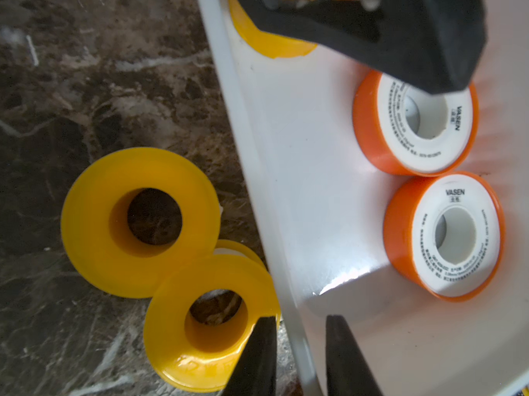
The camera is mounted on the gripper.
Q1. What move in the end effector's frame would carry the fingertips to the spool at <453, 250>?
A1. In the gripper's frame, the offset from the fingertips to the spool at <453, 250> is 9.6 cm to the right, 2.2 cm down and 6.5 cm forward.

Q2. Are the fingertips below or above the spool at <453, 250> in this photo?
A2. In the photo, the fingertips are below the spool at <453, 250>.

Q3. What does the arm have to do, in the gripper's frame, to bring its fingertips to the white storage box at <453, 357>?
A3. Move 7.6 cm to the right, 4.4 cm down and 1.6 cm forward.

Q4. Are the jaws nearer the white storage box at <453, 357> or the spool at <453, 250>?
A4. Pretty sure it's the white storage box.

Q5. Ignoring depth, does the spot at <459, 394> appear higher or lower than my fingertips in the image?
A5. The spot at <459, 394> is lower in the image.

